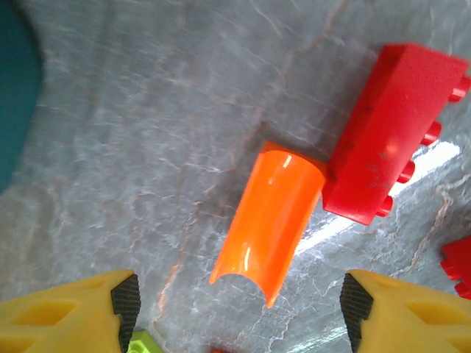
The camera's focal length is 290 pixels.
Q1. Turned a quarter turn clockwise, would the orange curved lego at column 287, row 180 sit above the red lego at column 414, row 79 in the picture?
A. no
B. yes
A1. B

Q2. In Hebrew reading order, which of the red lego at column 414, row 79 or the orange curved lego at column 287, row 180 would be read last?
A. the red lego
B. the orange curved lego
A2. B

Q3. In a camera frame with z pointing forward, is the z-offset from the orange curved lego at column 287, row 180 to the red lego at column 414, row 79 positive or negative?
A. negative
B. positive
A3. A

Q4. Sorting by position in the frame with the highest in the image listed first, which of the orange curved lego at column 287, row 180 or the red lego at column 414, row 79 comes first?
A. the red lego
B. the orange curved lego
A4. A

